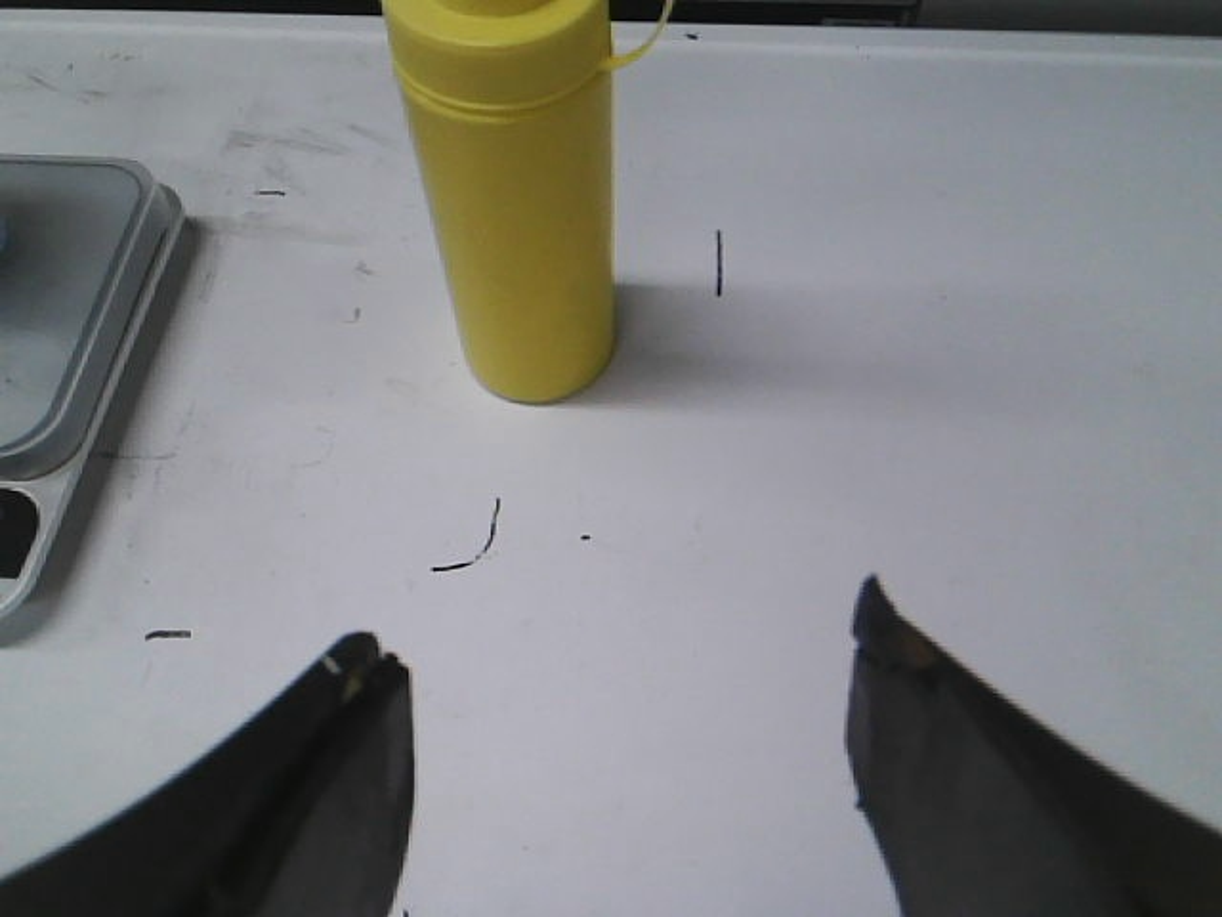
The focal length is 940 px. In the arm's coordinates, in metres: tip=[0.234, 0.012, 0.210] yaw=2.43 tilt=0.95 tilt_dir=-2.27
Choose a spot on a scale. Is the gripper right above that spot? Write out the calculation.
Scale: pixel (90, 230)
Where the gripper would land: (640, 916)
Offset right in the image: about -0.211 m
Offset up in the image: about 0.243 m
Image right, in the arm's axes = (cos(yaw), sin(yaw)) = (cos(2.43), sin(2.43)) = (-0.757, 0.653)
Image up, in the arm's axes = (-sin(yaw), cos(yaw)) = (-0.653, -0.757)
Move = offset right * image right + offset up * image up = -0.211 * (-0.757, 0.653) + 0.243 * (-0.653, -0.757) = (0.001, -0.322) m
Target = tip + move = (0.234, 0.012) + (0.001, -0.322) = (0.235, -0.310) m
Distance to move = sqrt(0.001^2 + (-0.322)^2) = 0.322 m
Lined up (within 0.02 m)? 0.322 >= 0.02, so no
